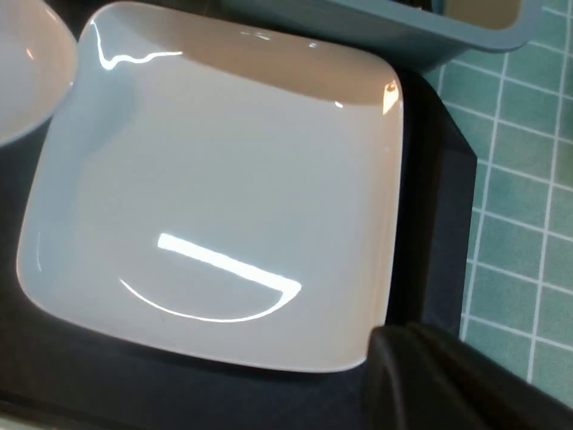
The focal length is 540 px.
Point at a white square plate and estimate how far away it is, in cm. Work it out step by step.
Position in the image: (207, 242)
Edge pixels: (42, 153), (395, 228)
Apparent span = sqrt((395 - 42)^2 + (228 - 153)^2) = 361 px
True span ≈ 24.6 cm
Depth = focal length * true span / apparent span = 540 * 24.6 / 361 = 36.8 cm
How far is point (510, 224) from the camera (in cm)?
40.4
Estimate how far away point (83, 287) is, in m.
0.35
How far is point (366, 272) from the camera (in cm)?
37.1
